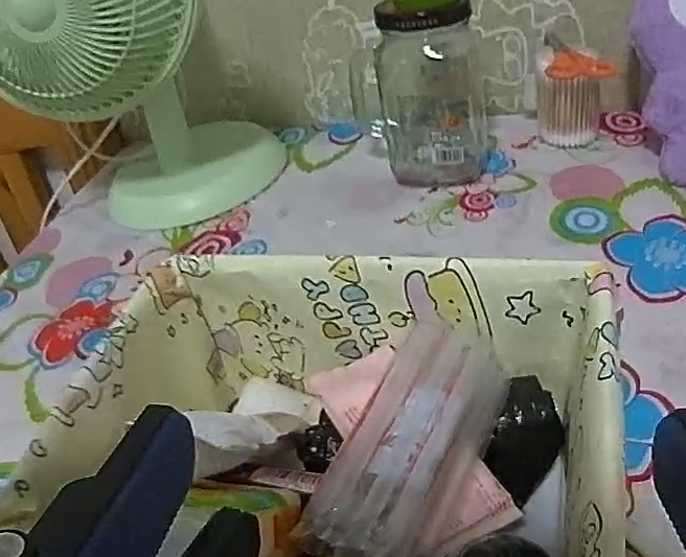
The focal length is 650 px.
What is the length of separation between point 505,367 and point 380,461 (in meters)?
0.081

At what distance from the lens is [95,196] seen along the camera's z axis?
1.963 ft

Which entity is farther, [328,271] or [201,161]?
[201,161]

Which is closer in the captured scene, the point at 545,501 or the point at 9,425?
the point at 545,501

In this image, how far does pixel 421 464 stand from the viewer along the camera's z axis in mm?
208

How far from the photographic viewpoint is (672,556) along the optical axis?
22.1 centimetres

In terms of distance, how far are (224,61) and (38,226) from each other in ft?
1.161

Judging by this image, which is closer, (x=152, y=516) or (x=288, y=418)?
(x=152, y=516)

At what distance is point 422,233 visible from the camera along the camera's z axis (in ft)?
1.462

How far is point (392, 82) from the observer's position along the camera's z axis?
0.449m

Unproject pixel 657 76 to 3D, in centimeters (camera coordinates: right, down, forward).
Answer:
(23.8, -15.4, 43.4)

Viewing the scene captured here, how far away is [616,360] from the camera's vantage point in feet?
0.637

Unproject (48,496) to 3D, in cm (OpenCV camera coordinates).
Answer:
(-10.7, 7.8, 20.5)

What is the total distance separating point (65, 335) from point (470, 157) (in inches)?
12.72

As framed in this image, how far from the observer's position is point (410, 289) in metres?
0.257

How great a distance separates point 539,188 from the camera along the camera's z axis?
1.522ft

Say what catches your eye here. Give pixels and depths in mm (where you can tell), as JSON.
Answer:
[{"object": "clear plastic packet", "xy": [402, 439]}, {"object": "fabric box", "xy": [593, 360], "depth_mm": 200}, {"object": "yellow cartoon-print fabric bin", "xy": [593, 412], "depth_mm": 184}]

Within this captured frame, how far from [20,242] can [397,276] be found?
2.378 ft
